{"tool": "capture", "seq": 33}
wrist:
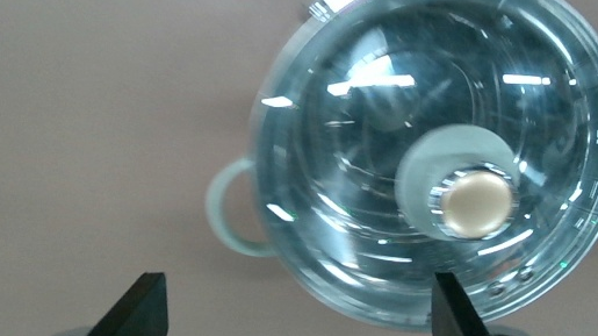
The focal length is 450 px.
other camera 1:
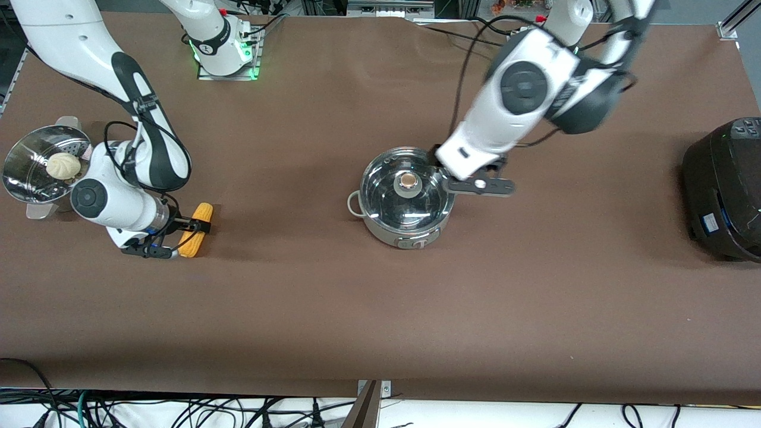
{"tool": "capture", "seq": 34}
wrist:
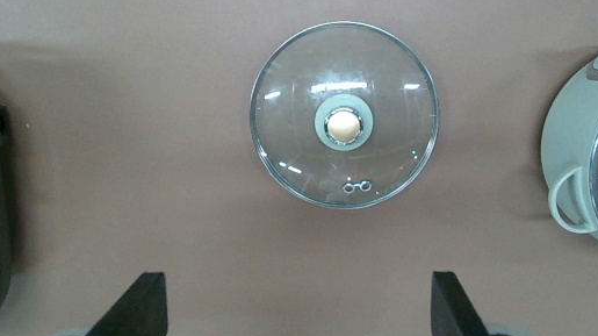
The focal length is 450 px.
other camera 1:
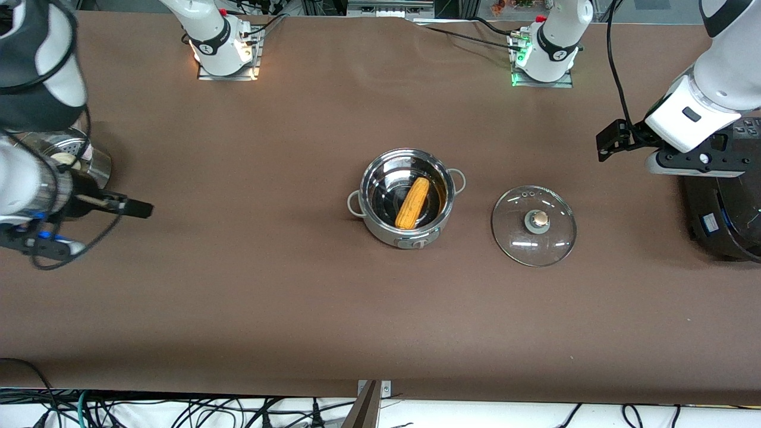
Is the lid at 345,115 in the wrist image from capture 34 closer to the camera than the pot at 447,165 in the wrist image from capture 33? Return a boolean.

false

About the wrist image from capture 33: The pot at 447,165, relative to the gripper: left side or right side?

right

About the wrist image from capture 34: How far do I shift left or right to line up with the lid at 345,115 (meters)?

right: 0.030

